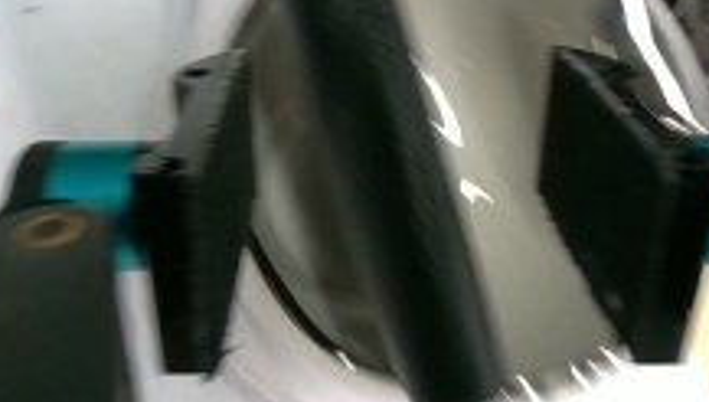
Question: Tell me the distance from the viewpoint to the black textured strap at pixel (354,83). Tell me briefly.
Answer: 11.8cm.

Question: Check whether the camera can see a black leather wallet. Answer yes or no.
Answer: No.

